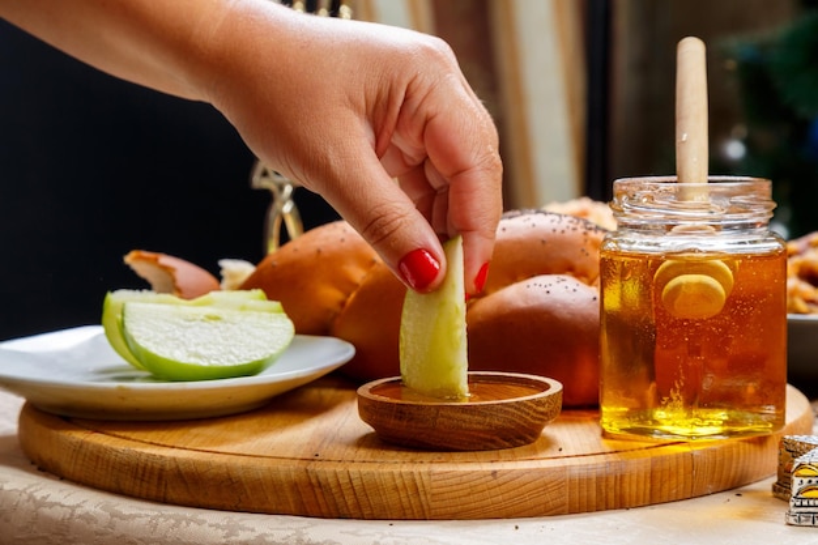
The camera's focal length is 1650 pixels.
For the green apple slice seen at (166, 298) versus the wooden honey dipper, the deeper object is the green apple slice.
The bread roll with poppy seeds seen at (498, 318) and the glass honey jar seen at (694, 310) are 0.13 m apart.
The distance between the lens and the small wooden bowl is 0.69 m.
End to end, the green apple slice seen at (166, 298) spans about 0.09 m.
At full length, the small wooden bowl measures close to 0.08 m.
